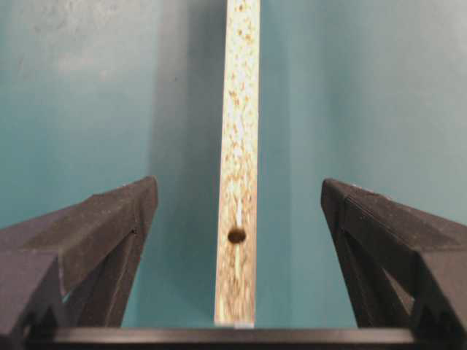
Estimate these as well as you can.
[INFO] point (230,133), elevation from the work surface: 50 millimeters
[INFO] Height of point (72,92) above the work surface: 0 millimeters
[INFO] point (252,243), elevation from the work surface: 51 millimeters
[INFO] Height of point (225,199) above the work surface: 51 millimeters
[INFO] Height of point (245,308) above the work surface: 53 millimeters
